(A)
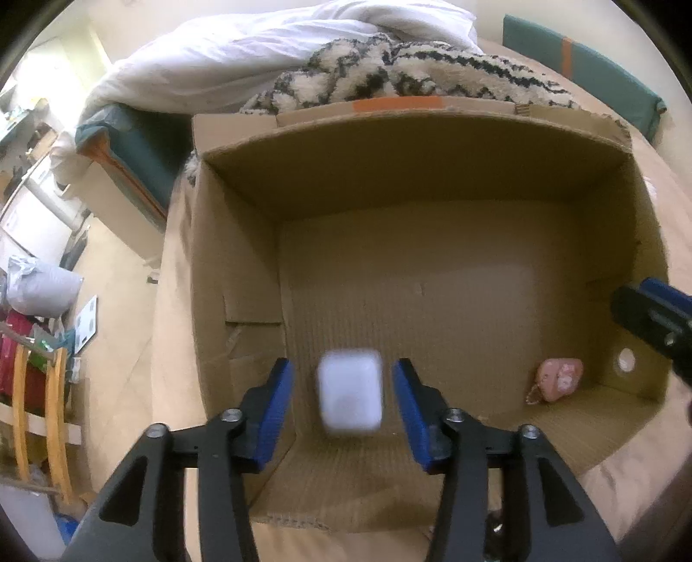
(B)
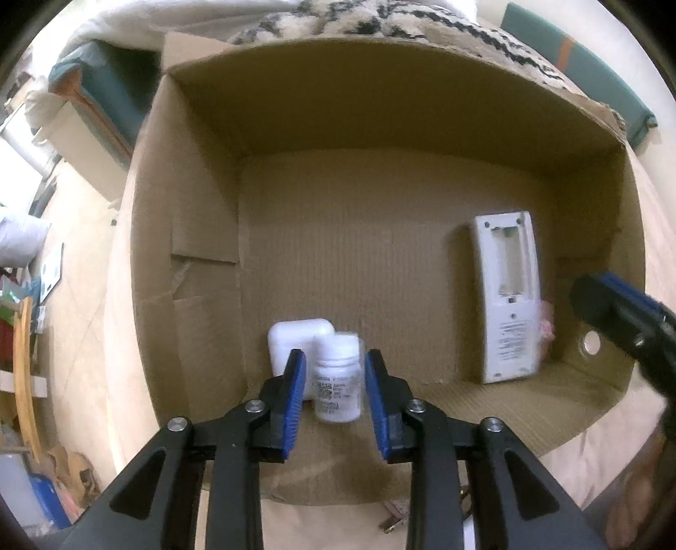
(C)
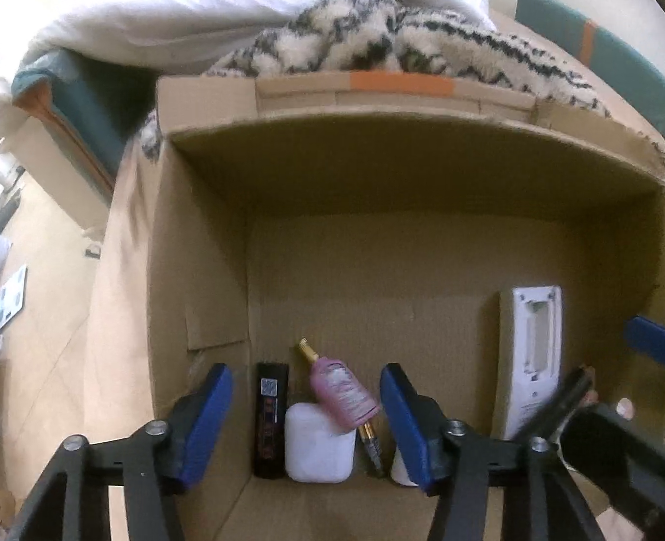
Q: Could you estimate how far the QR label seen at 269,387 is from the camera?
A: roughly 0.170 metres
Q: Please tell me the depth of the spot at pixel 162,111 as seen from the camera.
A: roughly 0.095 metres
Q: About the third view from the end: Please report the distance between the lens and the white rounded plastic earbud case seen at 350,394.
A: roughly 0.172 metres
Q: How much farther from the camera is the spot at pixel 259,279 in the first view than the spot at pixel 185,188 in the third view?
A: 0.055 metres
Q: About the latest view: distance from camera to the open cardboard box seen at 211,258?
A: roughly 0.136 metres
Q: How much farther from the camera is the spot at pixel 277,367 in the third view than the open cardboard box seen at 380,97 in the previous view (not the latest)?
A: 0.068 metres
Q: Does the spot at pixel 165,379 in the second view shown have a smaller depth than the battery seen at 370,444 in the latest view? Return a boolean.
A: true
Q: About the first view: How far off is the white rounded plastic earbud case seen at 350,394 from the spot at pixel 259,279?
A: roughly 0.098 metres
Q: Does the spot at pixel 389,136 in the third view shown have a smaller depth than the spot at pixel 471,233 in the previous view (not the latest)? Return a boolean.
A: true
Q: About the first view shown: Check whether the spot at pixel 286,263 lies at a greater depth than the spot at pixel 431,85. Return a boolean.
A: false
